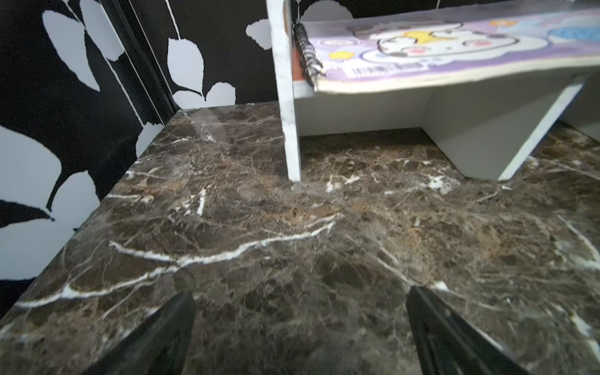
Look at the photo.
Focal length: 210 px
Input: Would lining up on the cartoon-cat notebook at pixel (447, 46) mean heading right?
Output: yes
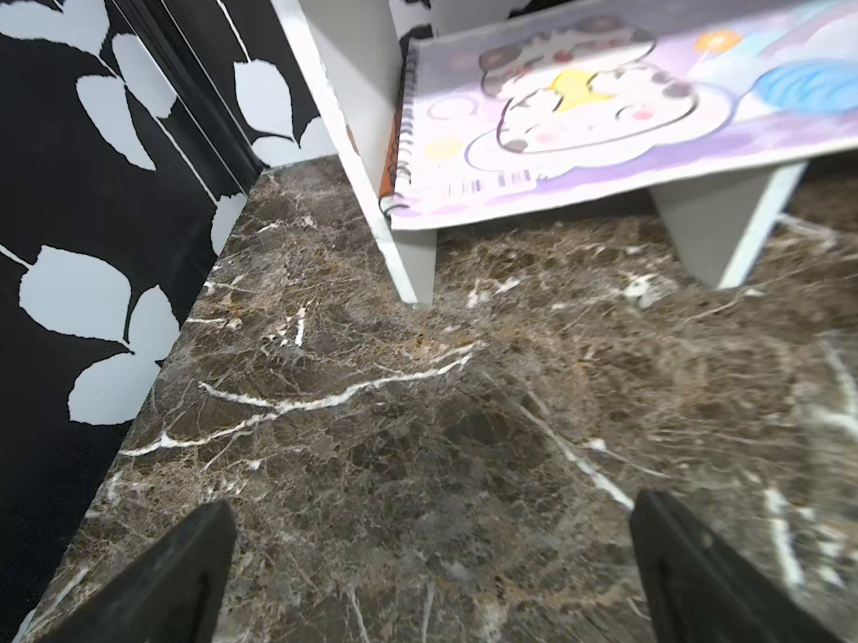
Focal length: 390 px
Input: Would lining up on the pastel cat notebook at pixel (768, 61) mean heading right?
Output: yes
